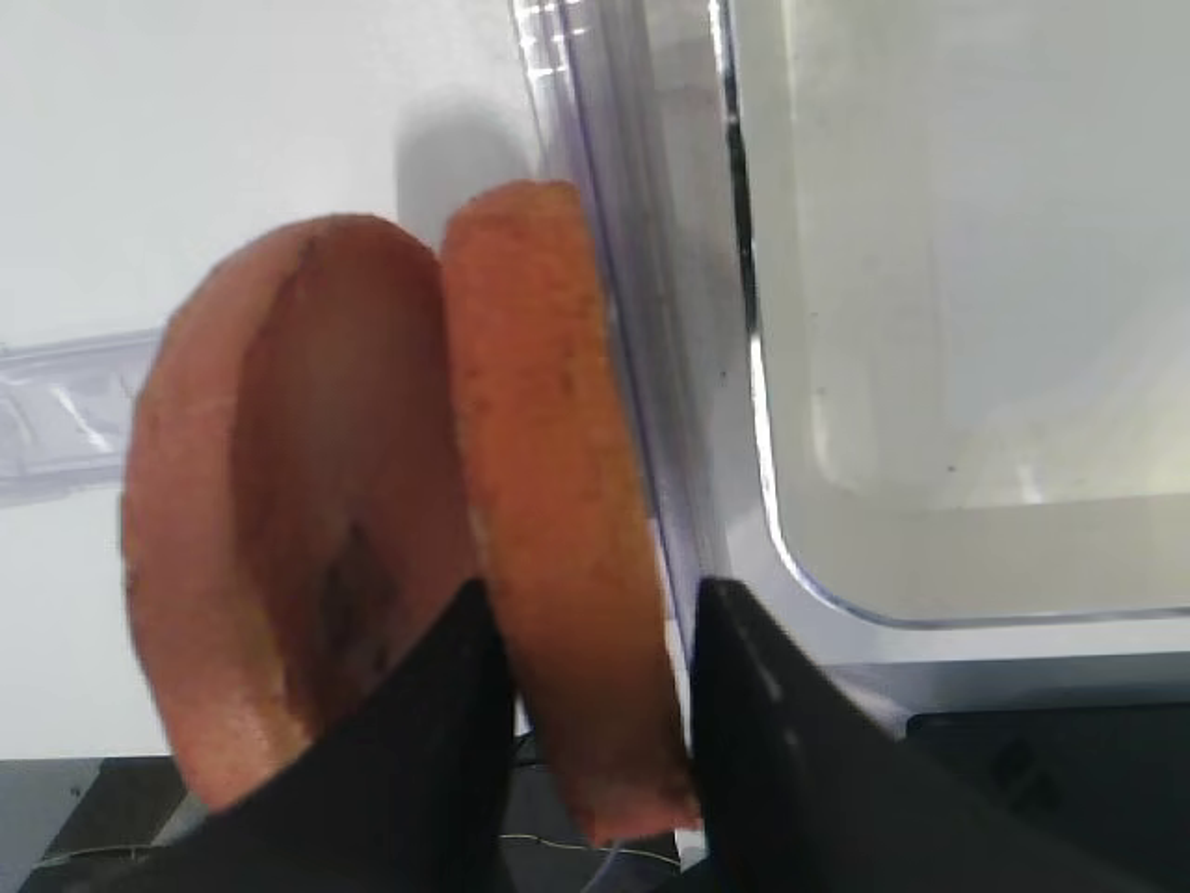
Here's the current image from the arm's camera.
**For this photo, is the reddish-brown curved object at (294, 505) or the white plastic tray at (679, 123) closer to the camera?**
the reddish-brown curved object

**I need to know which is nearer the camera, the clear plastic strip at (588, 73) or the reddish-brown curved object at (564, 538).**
the reddish-brown curved object

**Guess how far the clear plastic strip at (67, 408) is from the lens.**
8.2 inches

